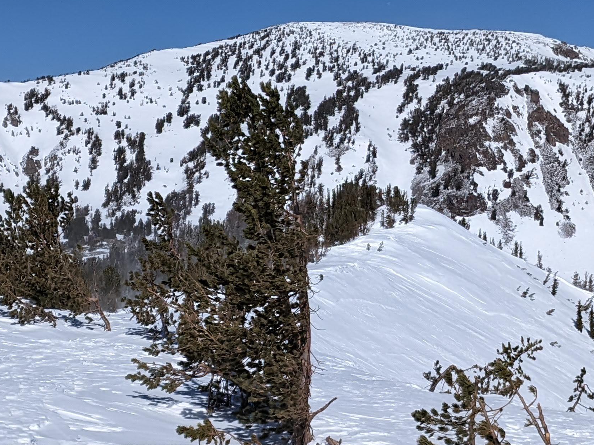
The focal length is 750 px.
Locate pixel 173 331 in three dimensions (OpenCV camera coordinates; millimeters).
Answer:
(-2259, 1987, 13291)

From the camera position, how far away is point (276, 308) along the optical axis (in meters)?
8.35

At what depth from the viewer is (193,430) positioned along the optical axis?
612 centimetres

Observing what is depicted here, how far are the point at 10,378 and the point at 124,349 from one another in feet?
9.70

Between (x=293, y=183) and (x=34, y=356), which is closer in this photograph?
(x=293, y=183)

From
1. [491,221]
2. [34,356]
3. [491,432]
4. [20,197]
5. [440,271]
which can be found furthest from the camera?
[491,221]

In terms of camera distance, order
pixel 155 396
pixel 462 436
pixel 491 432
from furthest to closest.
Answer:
pixel 155 396
pixel 462 436
pixel 491 432

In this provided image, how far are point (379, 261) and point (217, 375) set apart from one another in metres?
12.3

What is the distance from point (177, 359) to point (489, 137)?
66.4m

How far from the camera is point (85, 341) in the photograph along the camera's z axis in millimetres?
13560

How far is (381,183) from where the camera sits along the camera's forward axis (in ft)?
246

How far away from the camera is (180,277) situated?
39.6 feet

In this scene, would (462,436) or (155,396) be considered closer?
(462,436)

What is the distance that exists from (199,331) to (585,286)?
164 feet

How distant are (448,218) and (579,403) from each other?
916 inches

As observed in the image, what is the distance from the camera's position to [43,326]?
14840 millimetres

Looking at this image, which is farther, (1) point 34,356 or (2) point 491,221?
(2) point 491,221

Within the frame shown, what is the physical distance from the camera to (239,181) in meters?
8.35

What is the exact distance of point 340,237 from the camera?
2744cm

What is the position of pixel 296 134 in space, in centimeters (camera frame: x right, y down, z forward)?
(-3, -99, 854)

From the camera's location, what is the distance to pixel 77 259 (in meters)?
17.4

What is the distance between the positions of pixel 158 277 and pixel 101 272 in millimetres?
16414

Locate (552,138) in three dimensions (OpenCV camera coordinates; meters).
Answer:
(25.47, -8.42, 78.33)
